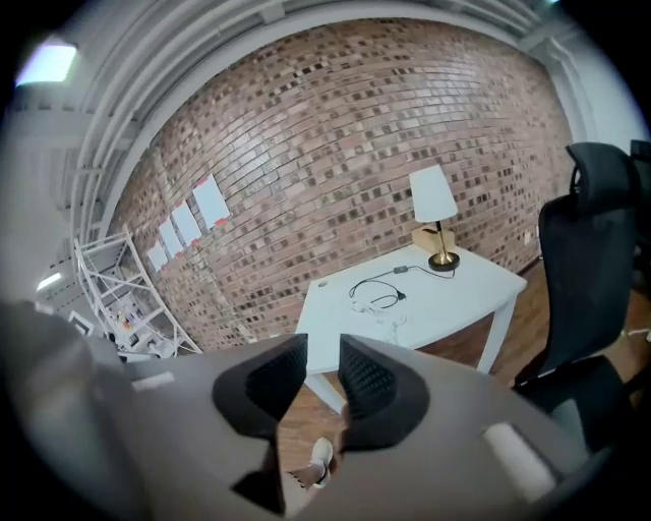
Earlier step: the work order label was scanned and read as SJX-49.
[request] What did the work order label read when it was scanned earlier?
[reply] The work order label read SJX-49.
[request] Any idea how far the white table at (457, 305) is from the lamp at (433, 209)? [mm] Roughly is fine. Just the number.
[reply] 317
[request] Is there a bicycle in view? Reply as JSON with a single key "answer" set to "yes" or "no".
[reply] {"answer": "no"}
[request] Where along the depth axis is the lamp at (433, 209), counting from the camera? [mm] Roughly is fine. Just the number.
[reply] 440
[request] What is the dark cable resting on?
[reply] The dark cable is resting on the white table.
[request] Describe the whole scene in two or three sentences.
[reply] A wide-angle view shows an indoor room with a large brick wall, wood-look flooring and a white ceiling. A white table with a lamp and a dark cable stands by the wall, with a black office chair to the right and a white frame structure to the left. Dark gripper fingers reach in from the bottom of the view.
